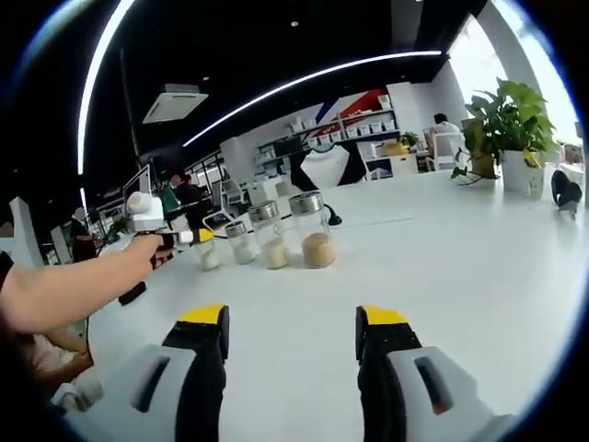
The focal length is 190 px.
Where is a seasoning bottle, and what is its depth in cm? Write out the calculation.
Pixel: (307, 206)
Edges: (303, 194), (322, 267)
Apparent span = √((322 - 303)² + (267 - 194)²) = 75 px
Actual span ≈ 13.0 cm
Distance from the camera = focal length · actual span / apparent span = 190 · 13.0 / 75 = 32.9 cm
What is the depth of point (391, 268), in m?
0.265
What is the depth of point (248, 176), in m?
6.160
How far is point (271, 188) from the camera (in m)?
3.705
